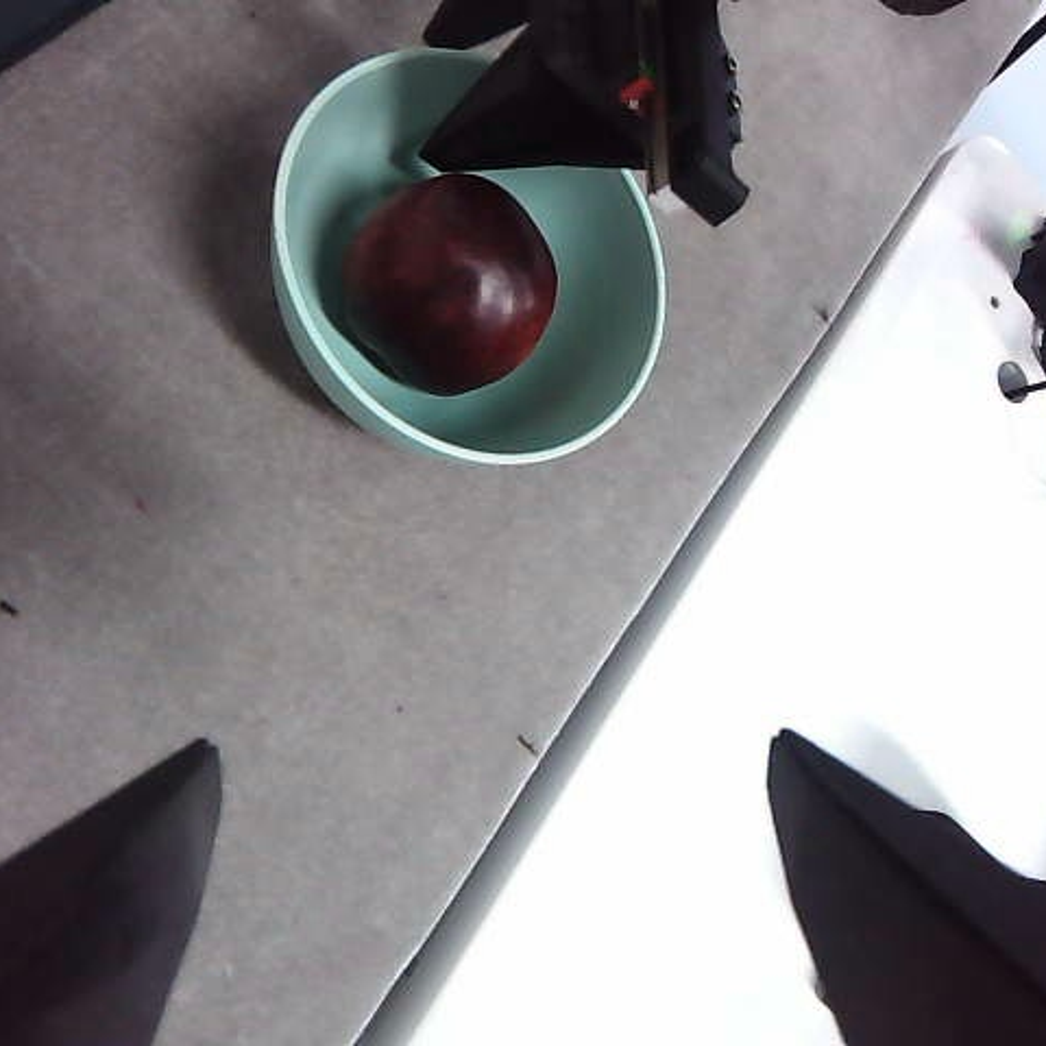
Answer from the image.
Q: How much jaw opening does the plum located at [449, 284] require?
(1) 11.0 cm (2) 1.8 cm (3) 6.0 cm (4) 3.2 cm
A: (3)
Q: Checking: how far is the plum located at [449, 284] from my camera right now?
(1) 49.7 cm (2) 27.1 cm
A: (2)
